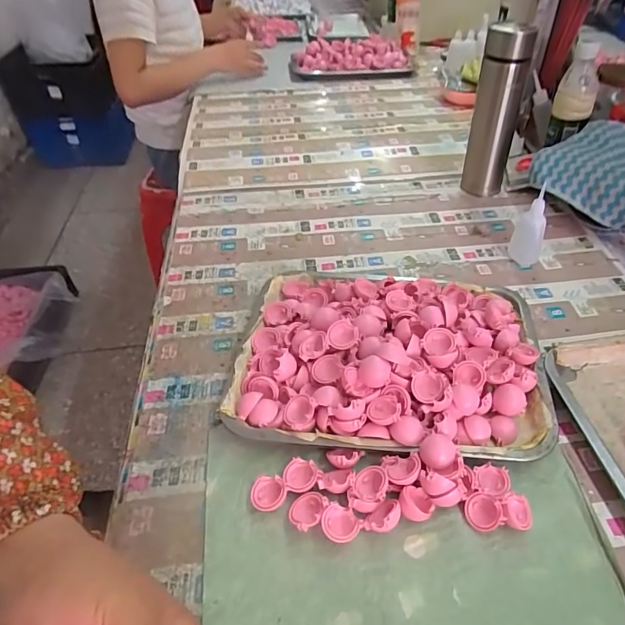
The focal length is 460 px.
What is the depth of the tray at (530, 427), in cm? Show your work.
Endpoints: (219, 405), (557, 435)
Actual size ≈ 34.2 cm
Size in the image = √((557 - 219)² + (435 - 405)²) = 339 px
Distance = focal length × actual size / size in the image = 460 × 34.2 / 339 = 46.4 cm
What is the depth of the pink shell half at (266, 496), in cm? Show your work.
Endpoints: (249, 493), (287, 493)
Actual size ≈ 3.0 cm
Size in the image = 287 - 249 = 38 px
Distance = focal length × actual size / size in the image = 460 × 3.0 / 38 = 36.3 cm
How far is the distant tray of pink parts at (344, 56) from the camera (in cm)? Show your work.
Endpoints: (290, 63), (408, 55)
Actual size ≈ 31.4 cm
Size in the image = √((408 - 290)² + (63 - 55)²) = 118 px
Distance = focal length × actual size / size in the image = 460 × 31.4 / 118 = 122.4 cm
